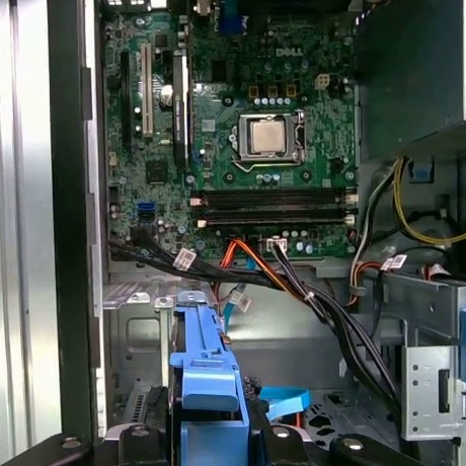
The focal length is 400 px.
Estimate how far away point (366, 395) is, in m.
0.387
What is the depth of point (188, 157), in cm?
35.5
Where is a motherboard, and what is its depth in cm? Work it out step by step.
Location: (232, 106)
Edges: (106, 133), (353, 131)
Apparent size = sqrt((353 - 106)**2 + (133 - 131)**2) = 247 px
Real size ~ 24.2 cm
Depth = focal length * real size / apparent size = 400 * 24.2 / 247 = 39.2 cm
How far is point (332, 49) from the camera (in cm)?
38.8
